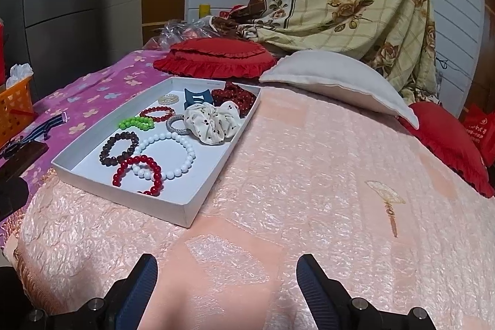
**Which side should I shove the tray at 77,165 from, left or right, so it slides out of the frame across the more distant side edge?**
left

**Suppose a fan blew on the tray at 77,165 from the side that faces away from the centre of the picture. Which way would it get pushed, left or right?**
right

